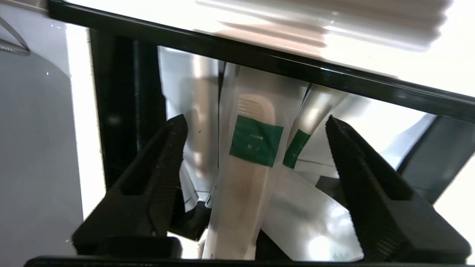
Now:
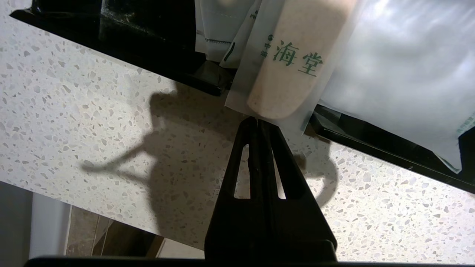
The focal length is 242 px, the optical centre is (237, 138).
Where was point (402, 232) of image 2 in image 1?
out of view
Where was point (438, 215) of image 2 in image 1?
out of view
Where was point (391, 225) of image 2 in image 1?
out of view
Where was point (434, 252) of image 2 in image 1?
out of view
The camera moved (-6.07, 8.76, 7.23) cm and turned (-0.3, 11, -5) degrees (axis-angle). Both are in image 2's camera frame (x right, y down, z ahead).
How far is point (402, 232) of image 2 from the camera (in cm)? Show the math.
Same point in image 1: out of view, so can't triangulate
Depth by eye ≈ 17.9 cm
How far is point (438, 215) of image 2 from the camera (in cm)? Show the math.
Same point in image 1: out of view, so can't triangulate
Depth by eye ≈ 17.1 cm
